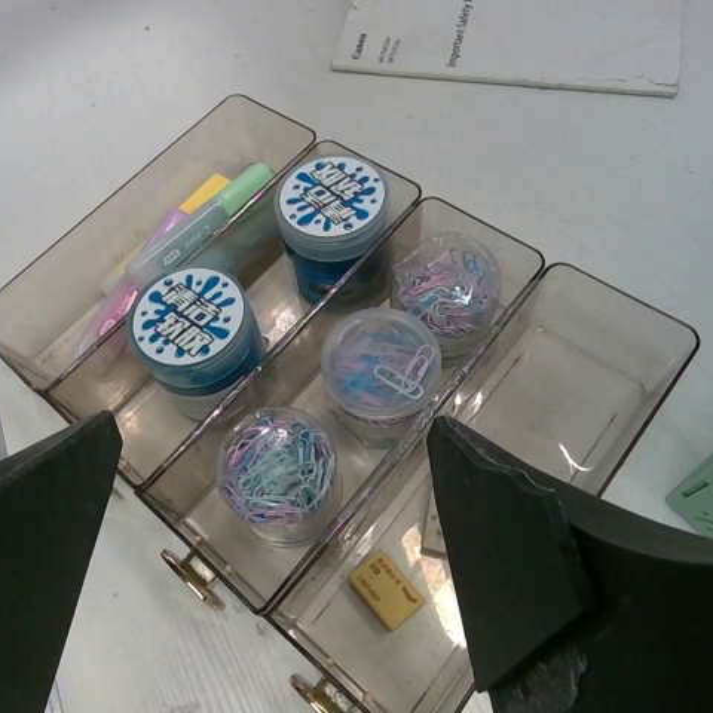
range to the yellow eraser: 11.2 inches
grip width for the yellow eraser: 0.9 inches
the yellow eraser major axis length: 1.3 inches
